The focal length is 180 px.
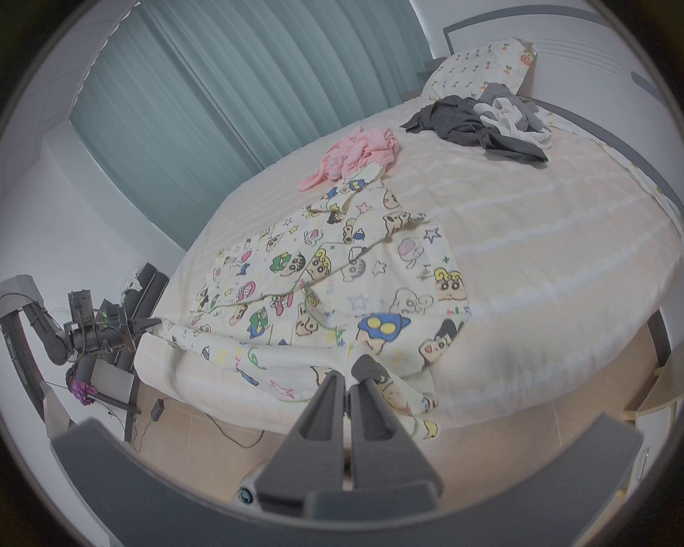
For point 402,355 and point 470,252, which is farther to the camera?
point 470,252

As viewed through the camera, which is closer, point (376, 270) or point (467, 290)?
point (467, 290)

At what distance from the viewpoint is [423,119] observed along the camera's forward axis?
1.468ft

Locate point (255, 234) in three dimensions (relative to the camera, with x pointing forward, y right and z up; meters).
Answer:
(0.507, -0.251, 0.116)

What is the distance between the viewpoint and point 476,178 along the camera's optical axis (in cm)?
25.3

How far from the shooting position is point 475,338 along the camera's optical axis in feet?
0.467

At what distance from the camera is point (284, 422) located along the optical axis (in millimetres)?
193

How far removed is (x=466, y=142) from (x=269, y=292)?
527 millimetres

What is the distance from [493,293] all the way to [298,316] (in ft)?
0.737

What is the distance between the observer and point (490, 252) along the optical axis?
17.8cm

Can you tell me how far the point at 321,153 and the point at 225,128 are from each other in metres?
1.113

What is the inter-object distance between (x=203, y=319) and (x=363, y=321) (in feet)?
1.146

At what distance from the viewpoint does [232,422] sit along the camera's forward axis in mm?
258

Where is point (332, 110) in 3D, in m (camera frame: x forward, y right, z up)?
(1.129, -0.067, 1.259)

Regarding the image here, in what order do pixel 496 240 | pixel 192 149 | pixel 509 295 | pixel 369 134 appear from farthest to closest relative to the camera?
1. pixel 192 149
2. pixel 369 134
3. pixel 496 240
4. pixel 509 295

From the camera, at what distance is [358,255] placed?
10.27 inches

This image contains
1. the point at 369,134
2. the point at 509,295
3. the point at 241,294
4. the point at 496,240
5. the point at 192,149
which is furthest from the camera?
the point at 192,149

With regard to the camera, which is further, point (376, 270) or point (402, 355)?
point (376, 270)

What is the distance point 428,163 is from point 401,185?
0.098 meters

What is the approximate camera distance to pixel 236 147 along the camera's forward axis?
1.248 meters

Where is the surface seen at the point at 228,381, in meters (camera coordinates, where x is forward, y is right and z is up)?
(0.238, -0.179, -0.170)

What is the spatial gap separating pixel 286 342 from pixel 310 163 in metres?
0.774

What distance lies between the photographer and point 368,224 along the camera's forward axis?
0.260m
